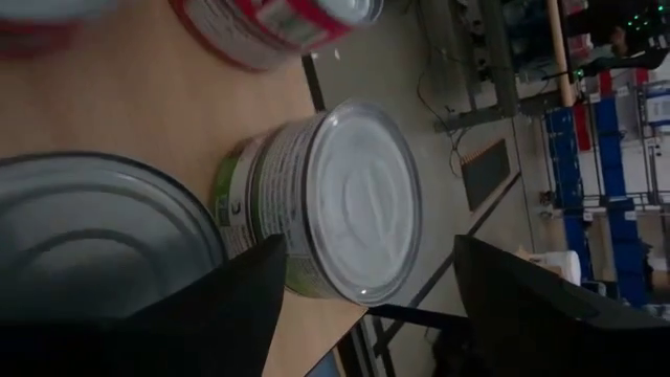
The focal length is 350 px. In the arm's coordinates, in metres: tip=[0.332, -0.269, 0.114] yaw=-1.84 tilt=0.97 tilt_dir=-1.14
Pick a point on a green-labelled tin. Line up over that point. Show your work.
Green-labelled tin: pixel (335, 199)
Going straight down, the gripper lands at: (336, 250)
Gap right in the image ≈ -0.001 m
Gap up in the image ≈ 0.018 m
Image right, in the arm's axes = (cos(yaw), sin(yaw)) = (cos(-1.84), sin(-1.84)) = (-0.266, -0.964)
Image up, in the arm's axes = (-sin(yaw), cos(yaw)) = (0.964, -0.266)
Move = gap right × image right + gap up × image up = -0.001 × (-0.266, -0.964) + 0.018 × (0.964, -0.266) = (0.018, -0.004) m
Target = tip + move = (0.332, -0.269) + (0.018, -0.004) = (0.350, -0.273) m
Distance to move = √(0.018² + (-0.004)²) = 0.018 m
Lined up to begin with (within 0.02 m)? 0.018 < 0.02, so yes
